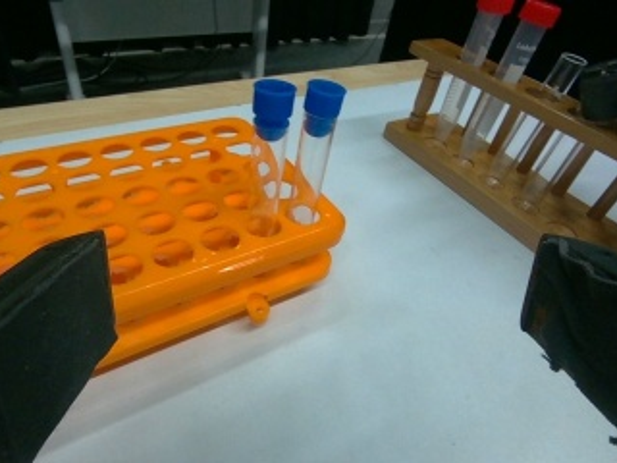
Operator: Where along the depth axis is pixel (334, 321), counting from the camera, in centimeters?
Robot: Somewhere near 23 centimeters.
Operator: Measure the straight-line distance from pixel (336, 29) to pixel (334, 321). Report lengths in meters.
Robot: Looks like 2.54 meters.
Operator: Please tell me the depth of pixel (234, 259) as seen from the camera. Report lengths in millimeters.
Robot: Its depth is about 182 millimeters.
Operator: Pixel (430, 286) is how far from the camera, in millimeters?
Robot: 257 millimeters from the camera.
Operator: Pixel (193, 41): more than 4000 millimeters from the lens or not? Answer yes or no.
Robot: no
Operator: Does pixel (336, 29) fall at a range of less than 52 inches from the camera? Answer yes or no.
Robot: no
